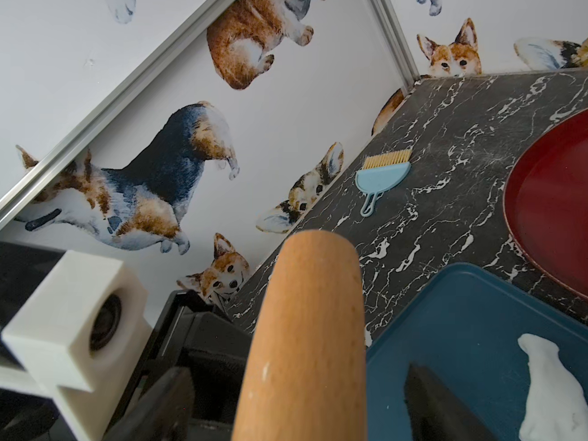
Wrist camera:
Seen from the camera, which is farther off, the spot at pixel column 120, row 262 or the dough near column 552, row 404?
That would be the dough near column 552, row 404.
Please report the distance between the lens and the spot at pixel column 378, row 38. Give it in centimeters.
It's roughly 73.1 cm from the lens.
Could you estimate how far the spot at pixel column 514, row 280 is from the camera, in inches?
Maybe 14.0 in.
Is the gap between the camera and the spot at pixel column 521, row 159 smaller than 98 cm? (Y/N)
Y
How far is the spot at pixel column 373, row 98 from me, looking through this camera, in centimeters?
77.9 cm or so.
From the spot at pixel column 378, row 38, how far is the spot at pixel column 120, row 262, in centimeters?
It's about 80.0 cm.
